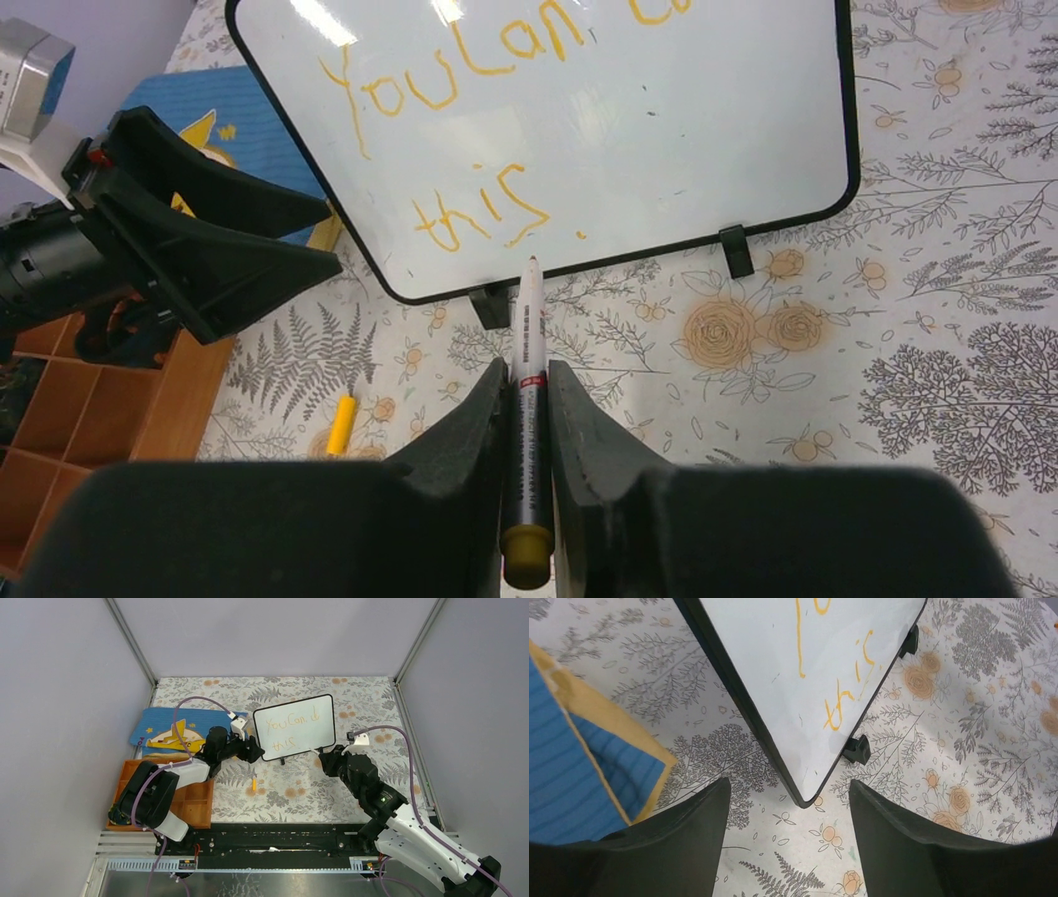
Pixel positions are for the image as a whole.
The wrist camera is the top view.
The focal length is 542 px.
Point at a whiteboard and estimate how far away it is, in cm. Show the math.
Location: (699, 137)
Edges: (302, 151), (857, 151)
Apparent size = 857 - 302 = 555 px
Physical size ≈ 31.0 cm
Distance = focal length × physical size / apparent size = 542 × 31.0 / 555 = 30.3 cm
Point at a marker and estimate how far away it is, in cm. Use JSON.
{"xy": [523, 324], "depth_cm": 16.6}
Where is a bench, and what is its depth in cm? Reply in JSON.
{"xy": [949, 312], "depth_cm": 27.6}
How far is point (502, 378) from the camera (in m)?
0.127
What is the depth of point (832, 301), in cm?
29.9
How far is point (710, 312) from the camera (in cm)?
32.4
